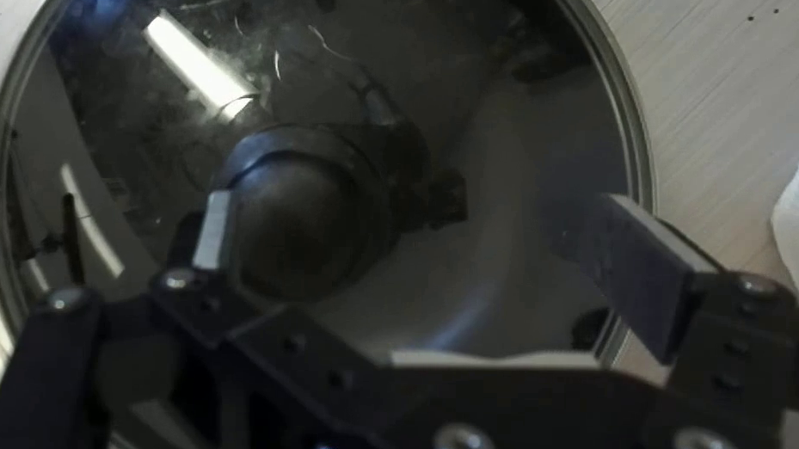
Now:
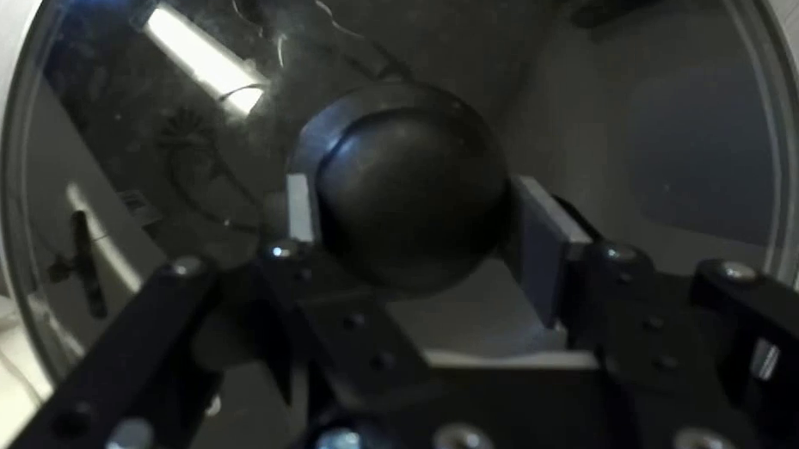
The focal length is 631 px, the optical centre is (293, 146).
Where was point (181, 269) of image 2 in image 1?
on the gripper
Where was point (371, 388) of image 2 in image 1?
on the gripper
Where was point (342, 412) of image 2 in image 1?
on the gripper
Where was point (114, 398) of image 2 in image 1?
on the gripper
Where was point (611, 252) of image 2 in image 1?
on the gripper
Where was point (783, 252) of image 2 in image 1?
hidden
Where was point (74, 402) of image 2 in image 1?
on the gripper
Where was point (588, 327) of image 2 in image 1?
on the gripper
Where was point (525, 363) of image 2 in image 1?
on the gripper
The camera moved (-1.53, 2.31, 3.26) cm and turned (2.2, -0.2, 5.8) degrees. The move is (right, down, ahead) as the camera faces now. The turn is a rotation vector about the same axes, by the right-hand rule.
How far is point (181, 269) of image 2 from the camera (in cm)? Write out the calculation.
Same point in image 1: it moves with the camera, so can't triangulate
Depth by eye: about 11.4 cm
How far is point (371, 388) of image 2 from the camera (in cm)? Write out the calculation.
Same point in image 1: it moves with the camera, so can't triangulate
Depth by eye: about 8.4 cm
